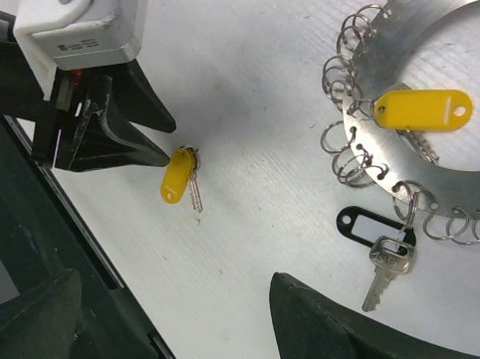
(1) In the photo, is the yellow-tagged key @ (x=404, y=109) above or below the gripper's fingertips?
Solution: above
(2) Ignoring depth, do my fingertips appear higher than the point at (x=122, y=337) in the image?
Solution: yes
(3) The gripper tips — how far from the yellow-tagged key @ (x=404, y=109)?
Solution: 17 centimetres
